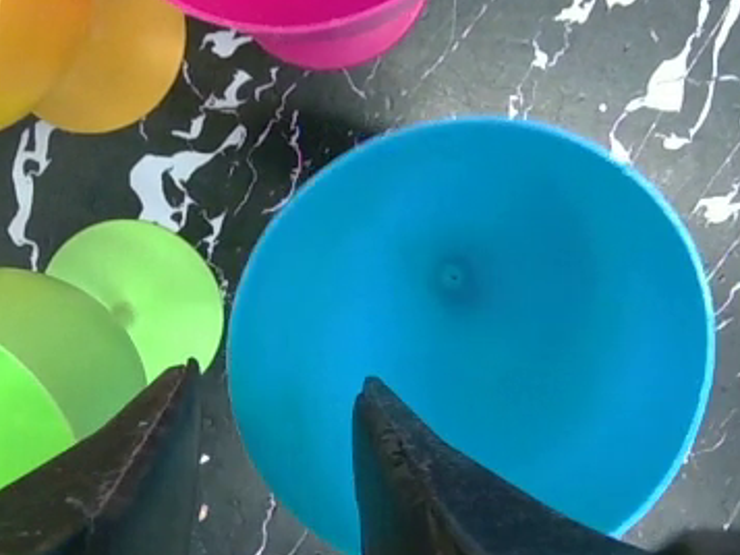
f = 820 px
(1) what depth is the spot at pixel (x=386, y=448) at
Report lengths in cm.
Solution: 11.0 centimeters.
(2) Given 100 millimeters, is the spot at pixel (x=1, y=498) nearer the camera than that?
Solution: Yes.
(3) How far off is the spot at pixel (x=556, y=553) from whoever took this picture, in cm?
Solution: 7.3 centimeters.
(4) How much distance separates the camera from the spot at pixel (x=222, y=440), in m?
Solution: 0.325 meters.
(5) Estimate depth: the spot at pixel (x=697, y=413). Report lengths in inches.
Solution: 6.0 inches.
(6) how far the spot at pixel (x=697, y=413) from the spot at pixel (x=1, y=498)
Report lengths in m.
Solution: 0.120 meters.
